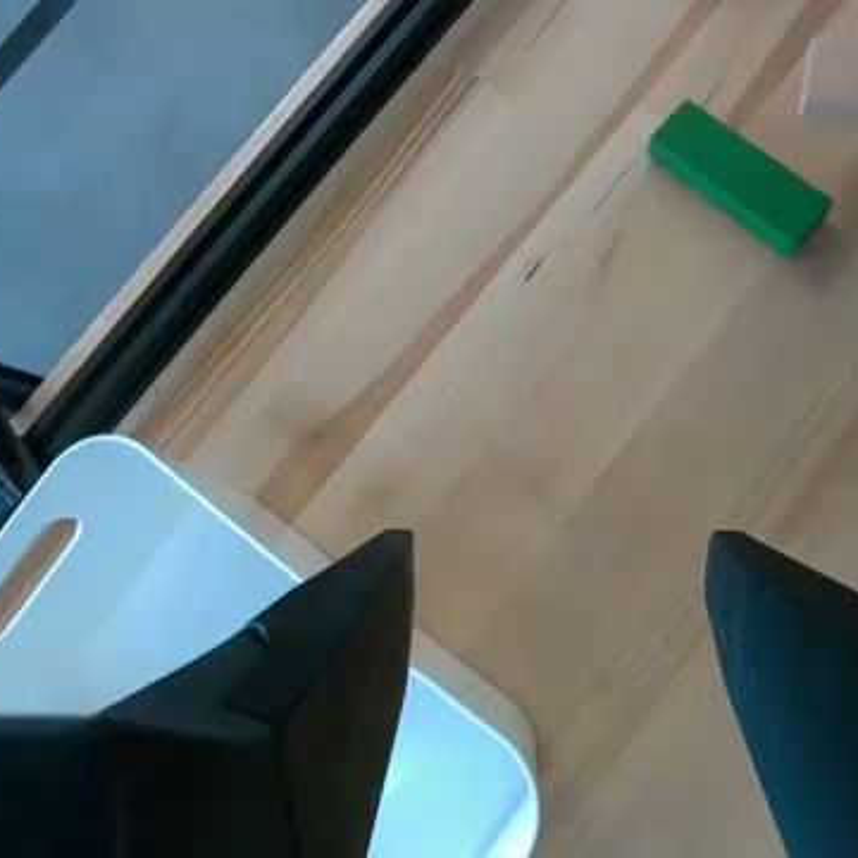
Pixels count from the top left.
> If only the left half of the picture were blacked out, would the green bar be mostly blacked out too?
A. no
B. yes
A
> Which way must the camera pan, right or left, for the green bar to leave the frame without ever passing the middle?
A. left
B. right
A
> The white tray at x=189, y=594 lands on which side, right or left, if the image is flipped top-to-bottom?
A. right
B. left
B
